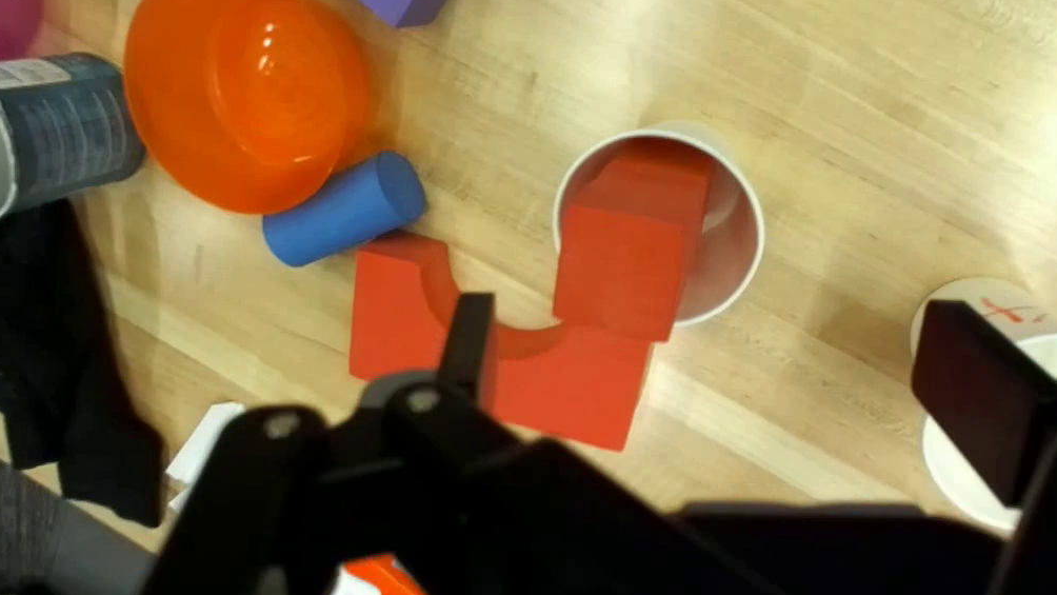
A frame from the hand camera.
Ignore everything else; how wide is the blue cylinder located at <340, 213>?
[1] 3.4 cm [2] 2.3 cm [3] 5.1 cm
[1] 3.4 cm
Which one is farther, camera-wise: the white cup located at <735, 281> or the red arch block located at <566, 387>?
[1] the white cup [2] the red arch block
[2] the red arch block
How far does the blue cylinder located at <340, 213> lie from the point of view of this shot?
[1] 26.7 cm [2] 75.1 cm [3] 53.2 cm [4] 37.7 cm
[4] 37.7 cm
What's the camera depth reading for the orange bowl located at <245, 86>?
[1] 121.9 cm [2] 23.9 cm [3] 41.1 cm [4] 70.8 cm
[3] 41.1 cm
